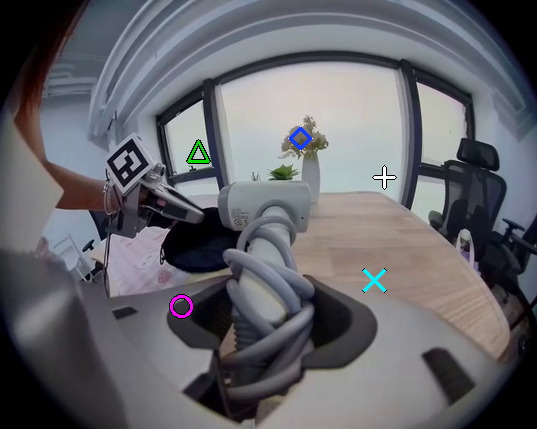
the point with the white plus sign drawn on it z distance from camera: 819 millimeters
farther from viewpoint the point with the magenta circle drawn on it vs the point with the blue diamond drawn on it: The point with the blue diamond drawn on it
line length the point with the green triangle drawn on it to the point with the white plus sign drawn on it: 1817 millimeters
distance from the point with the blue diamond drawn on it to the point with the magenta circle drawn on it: 473 millimeters
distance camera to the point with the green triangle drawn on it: 1202 millimeters
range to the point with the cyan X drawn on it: 164 millimeters
